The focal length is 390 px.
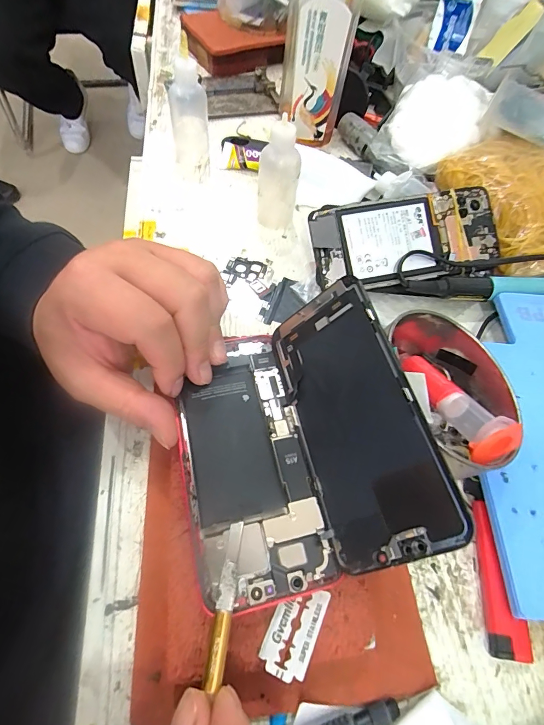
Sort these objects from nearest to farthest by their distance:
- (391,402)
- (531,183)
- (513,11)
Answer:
1. (391,402)
2. (531,183)
3. (513,11)

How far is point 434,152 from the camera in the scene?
14.49 inches

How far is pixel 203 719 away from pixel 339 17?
478 mm

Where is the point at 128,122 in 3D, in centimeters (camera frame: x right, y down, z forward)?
(-61.6, -103.0, 166.8)

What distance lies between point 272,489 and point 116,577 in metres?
0.098

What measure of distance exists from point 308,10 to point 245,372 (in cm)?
30.9

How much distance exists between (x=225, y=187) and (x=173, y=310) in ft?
0.800

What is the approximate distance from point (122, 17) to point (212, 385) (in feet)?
4.814

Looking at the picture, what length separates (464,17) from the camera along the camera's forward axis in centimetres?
45.6

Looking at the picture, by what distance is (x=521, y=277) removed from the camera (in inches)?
12.75

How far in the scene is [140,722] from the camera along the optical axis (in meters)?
0.180

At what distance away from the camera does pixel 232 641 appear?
176 millimetres

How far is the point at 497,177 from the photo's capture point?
12.96 inches

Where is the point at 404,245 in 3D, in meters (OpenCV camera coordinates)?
(0.108, -0.096, 0.319)

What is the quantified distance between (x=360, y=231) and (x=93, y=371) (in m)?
0.230

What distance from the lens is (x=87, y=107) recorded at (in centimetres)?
168.5

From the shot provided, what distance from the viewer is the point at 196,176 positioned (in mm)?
394

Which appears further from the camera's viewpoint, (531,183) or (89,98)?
(89,98)

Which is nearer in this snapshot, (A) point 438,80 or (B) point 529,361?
(B) point 529,361

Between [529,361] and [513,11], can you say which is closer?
[529,361]

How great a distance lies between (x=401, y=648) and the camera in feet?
0.668

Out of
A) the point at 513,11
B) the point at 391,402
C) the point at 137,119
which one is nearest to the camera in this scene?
the point at 391,402

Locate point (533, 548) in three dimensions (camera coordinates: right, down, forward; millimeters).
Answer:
(145, 103, 216)
